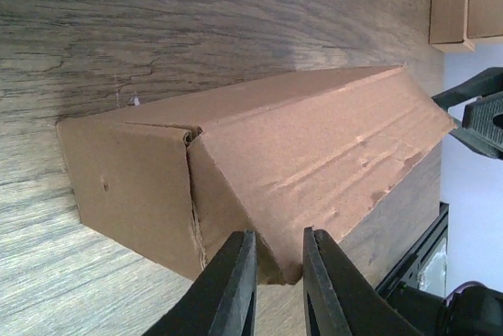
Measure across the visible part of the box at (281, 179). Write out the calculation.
Actual size: about 17.3 cm
Endpoints: (83, 221), (431, 149)
Size in pixels = sqrt((431 - 83)^2 + (221 - 149)^2) = 355 px
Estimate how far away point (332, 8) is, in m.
0.336
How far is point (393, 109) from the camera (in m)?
0.193
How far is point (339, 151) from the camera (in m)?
0.141
